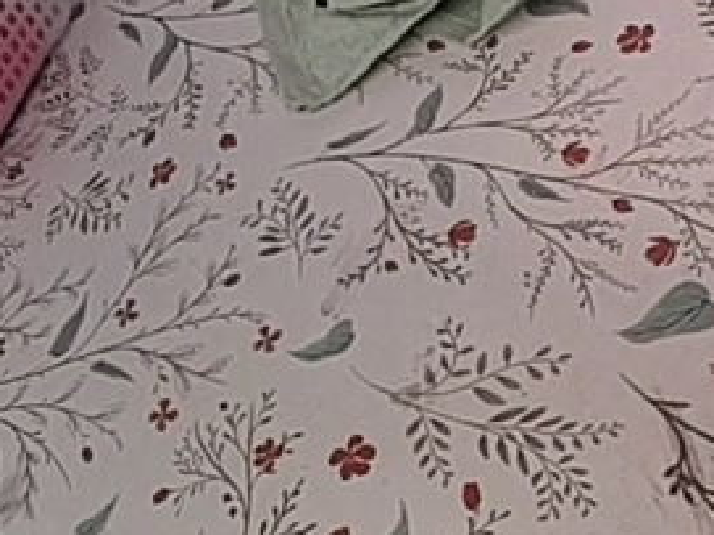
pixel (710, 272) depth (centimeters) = 28.6
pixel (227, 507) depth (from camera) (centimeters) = 32.5
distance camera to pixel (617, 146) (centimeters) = 32.8
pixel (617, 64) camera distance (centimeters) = 34.7
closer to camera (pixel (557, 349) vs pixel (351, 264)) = pixel (557, 349)
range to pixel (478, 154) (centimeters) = 35.6
